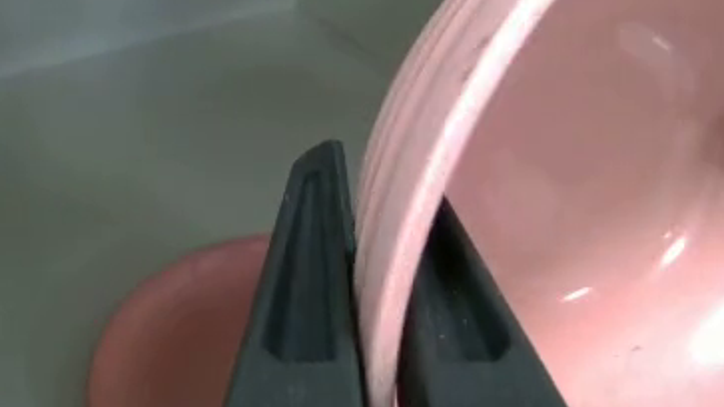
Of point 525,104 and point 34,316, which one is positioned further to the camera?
point 34,316

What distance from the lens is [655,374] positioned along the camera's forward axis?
0.167 metres

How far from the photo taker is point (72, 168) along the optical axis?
0.428 m

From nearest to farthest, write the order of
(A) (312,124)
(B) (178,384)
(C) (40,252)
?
(B) (178,384) < (C) (40,252) < (A) (312,124)

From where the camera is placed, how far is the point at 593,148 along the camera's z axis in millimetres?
159

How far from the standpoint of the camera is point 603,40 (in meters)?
0.145

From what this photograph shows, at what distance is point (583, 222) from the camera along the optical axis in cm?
16.5

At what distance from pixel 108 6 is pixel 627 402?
525 millimetres

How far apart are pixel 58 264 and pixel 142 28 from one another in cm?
29.3

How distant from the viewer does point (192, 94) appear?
0.510 m

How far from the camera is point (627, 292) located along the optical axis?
0.563ft

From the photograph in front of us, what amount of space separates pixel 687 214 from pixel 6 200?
378 millimetres

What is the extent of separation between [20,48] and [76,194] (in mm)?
195

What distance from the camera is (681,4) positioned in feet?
0.480

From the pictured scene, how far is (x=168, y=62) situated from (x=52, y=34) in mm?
99

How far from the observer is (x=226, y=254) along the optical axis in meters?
0.345

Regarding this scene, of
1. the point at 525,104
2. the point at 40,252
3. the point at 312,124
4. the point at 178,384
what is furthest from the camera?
the point at 312,124

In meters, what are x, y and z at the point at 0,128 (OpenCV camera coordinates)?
(-0.257, -0.053, 0.450)

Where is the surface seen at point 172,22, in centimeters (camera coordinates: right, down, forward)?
(-17.7, -16.8, 60.3)

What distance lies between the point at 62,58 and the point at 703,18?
19.89 inches

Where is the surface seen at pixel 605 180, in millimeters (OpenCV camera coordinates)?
(59, -5, 164)

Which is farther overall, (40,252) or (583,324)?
(40,252)

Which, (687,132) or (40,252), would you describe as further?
(40,252)
